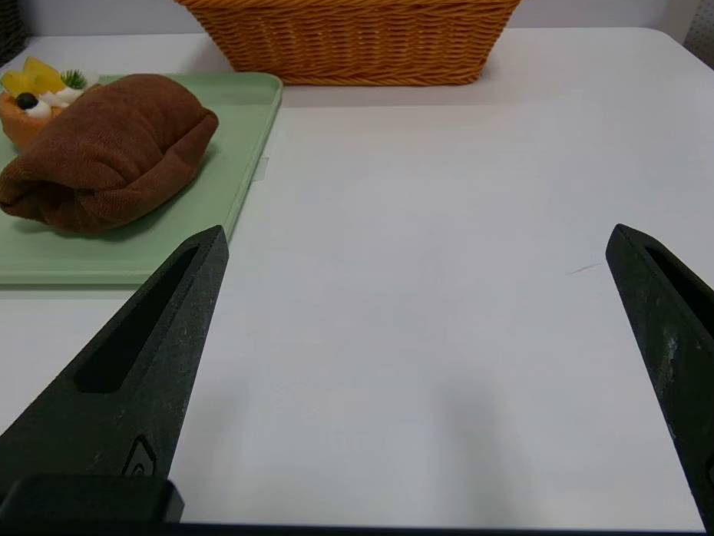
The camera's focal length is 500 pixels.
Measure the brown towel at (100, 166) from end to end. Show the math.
Real size ≈ 12.3 cm
Opposite edges: (33, 219), (193, 94)
Size in pixels = √((193 - 33)² + (219 - 94)²) = 203 px
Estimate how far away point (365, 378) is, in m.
0.22
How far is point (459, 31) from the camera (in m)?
0.40
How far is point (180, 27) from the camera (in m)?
0.57
